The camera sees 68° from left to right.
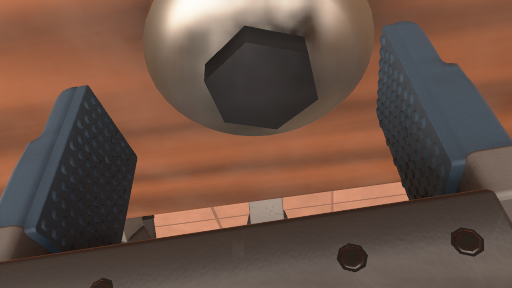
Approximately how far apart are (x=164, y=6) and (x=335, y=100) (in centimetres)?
8.5

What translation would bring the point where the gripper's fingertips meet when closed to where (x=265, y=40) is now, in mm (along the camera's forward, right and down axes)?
(11, 8, -23)

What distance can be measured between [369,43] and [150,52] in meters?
0.093

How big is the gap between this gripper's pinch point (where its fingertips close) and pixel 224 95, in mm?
25

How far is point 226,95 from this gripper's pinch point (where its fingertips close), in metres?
0.024

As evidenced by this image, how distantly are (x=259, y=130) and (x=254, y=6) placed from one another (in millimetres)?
66

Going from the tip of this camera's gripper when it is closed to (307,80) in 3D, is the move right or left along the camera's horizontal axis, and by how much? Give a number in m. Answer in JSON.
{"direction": "right", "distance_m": 0.025}

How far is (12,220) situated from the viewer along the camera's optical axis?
0.089 m

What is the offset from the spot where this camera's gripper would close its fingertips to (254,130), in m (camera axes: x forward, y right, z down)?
(0.059, 0.004, 0.008)

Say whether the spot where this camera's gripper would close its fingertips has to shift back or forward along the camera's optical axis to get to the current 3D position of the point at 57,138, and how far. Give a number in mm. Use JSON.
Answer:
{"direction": "back", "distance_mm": 24}

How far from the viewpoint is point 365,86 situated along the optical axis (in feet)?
0.752

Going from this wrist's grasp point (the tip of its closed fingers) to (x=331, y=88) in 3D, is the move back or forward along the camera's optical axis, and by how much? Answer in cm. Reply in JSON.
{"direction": "forward", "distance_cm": 4.1}

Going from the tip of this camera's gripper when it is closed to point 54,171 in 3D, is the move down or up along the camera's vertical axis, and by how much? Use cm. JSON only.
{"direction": "down", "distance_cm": 2.2}

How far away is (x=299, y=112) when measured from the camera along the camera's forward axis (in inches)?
6.51

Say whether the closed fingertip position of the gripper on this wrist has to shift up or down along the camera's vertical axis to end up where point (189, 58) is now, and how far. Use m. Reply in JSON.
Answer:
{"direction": "up", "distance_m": 0.020}

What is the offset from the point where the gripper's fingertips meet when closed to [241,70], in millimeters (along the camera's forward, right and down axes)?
(14, -1, -13)

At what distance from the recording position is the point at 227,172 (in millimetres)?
285

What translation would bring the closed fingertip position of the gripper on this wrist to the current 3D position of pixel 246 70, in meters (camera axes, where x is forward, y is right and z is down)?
(0.014, 0.001, -0.013)

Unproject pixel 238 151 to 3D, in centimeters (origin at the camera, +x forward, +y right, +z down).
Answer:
(26.7, -1.2, 0.5)

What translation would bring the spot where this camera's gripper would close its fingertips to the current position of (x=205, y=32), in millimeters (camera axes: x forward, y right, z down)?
(16, -15, -28)
